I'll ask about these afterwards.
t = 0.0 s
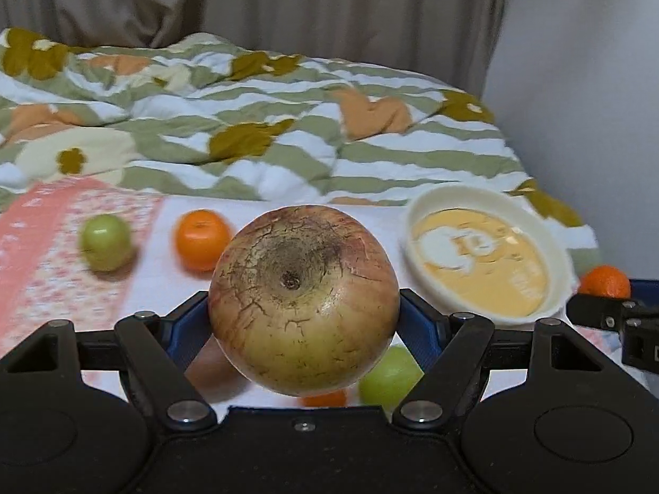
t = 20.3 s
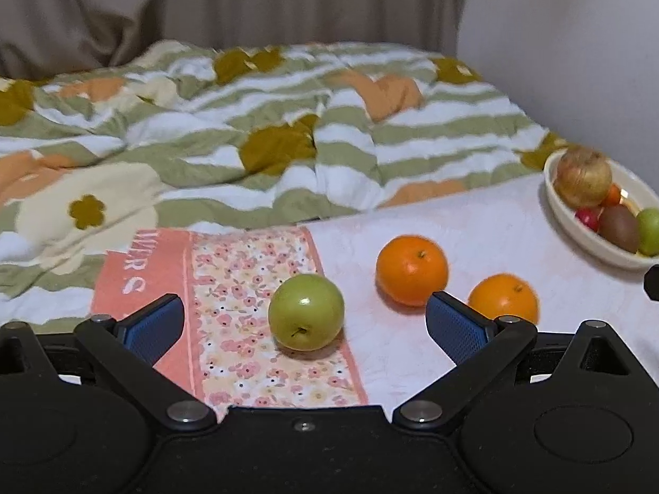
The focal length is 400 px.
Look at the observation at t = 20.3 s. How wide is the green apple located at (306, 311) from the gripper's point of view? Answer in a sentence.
It's about 2.0 inches across.
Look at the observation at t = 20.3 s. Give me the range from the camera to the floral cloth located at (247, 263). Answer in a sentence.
I'd say 13.2 inches.
